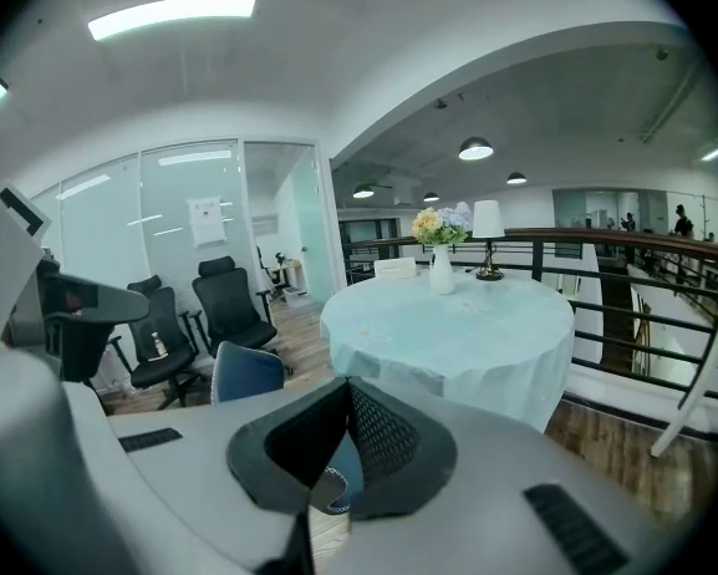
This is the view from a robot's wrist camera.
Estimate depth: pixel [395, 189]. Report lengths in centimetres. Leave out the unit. 514.6
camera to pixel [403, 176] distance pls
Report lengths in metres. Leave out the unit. 5.240
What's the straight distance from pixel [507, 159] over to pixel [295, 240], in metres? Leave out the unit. 6.079
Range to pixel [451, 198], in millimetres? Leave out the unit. 5424
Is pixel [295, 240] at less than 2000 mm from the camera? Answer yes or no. No.
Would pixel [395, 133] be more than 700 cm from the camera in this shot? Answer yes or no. No.
